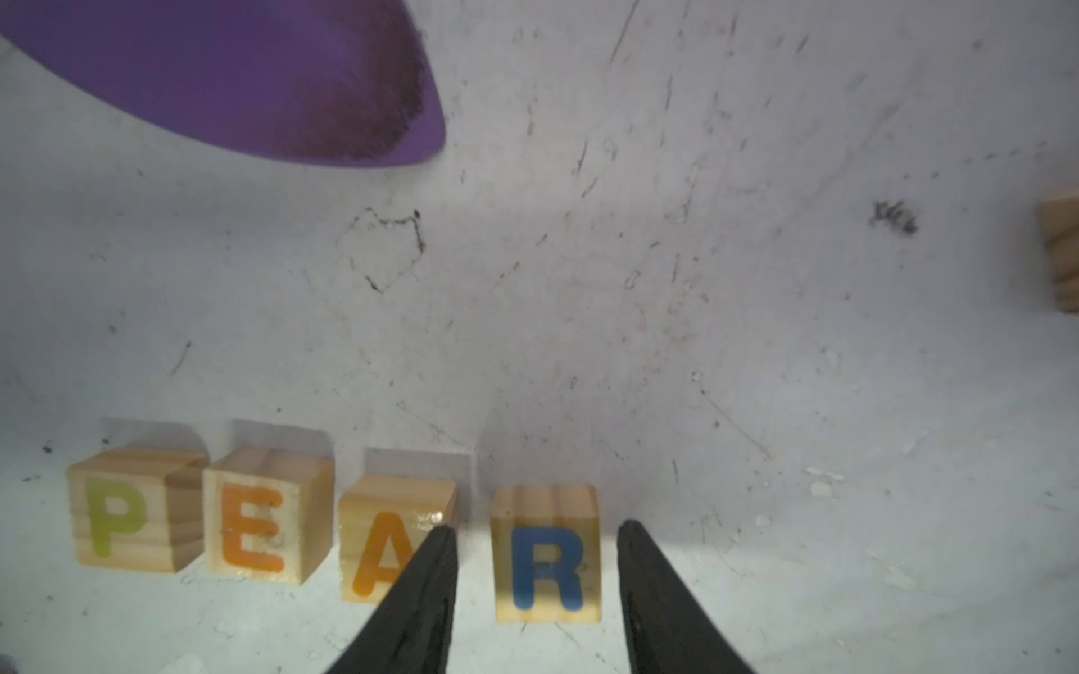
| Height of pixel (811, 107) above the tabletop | 0.00 meters. |
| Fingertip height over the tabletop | 0.02 meters. |
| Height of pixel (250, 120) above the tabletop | 0.02 meters. |
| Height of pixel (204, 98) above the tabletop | 0.02 meters. |
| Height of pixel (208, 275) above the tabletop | 0.00 meters. |
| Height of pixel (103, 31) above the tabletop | 0.03 meters. |
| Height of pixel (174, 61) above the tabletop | 0.02 meters. |
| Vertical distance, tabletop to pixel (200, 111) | 0.02 meters. |
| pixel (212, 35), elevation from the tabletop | 0.02 meters. |
